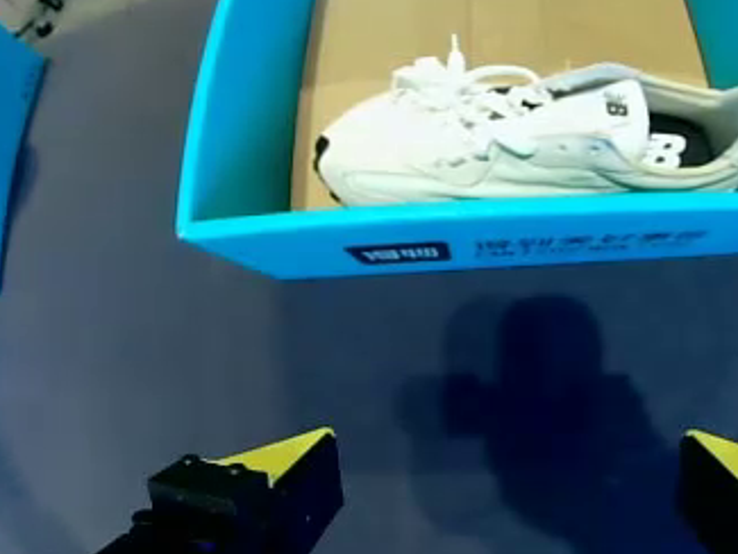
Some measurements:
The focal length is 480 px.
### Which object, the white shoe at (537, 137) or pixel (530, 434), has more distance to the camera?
That would be pixel (530, 434).

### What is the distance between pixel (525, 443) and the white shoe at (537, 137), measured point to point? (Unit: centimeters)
Close to 20.9 cm.

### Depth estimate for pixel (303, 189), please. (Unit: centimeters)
About 36.8 cm.

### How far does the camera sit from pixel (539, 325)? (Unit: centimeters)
Maybe 32.0 cm.

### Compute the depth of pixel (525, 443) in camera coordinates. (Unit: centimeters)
The depth is 31.0 cm.

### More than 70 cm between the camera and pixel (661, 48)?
No

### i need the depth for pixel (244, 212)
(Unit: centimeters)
Roughly 29.4 cm.

